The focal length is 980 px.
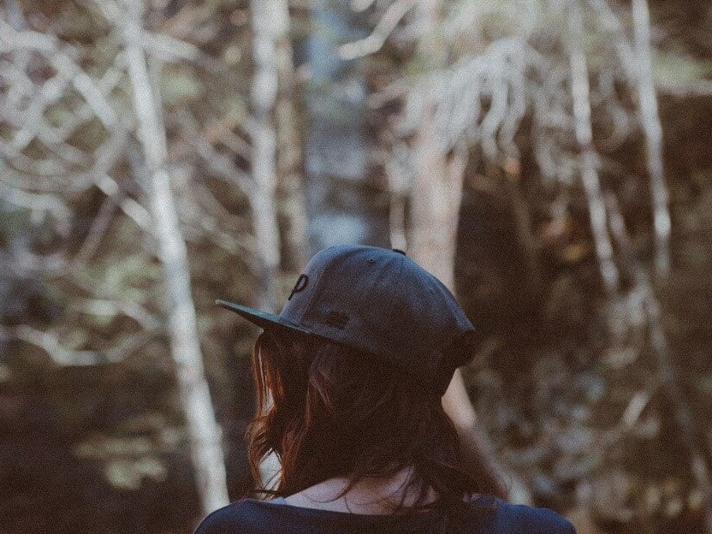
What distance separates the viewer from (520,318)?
12.2 metres

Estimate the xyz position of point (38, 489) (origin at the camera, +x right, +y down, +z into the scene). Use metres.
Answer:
(-4.22, 2.96, 12.89)

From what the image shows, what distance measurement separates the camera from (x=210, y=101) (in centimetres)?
1089

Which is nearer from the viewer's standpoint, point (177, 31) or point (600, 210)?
point (600, 210)

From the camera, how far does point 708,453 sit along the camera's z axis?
27.6 ft

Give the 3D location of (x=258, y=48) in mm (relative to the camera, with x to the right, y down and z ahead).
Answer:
(-837, -1882, 8429)

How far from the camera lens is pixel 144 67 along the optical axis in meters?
8.68

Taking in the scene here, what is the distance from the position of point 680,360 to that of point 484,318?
3911mm

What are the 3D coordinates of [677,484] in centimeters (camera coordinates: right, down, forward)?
(284, 192, 864)

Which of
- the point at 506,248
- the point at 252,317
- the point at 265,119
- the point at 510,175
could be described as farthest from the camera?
the point at 506,248

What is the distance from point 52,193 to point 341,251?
9.30 metres

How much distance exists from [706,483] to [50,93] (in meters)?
6.14

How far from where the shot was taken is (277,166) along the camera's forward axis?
9918 mm

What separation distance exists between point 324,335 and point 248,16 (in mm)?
9191

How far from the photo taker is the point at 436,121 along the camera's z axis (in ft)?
28.0

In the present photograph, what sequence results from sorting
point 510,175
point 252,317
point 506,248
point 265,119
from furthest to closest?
point 506,248 → point 510,175 → point 265,119 → point 252,317

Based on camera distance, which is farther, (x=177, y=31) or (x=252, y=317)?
(x=177, y=31)

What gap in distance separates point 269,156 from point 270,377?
23.0ft

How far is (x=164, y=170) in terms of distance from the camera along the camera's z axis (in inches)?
324

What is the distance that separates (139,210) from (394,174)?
257 cm

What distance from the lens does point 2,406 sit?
1373cm

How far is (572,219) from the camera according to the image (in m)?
12.3
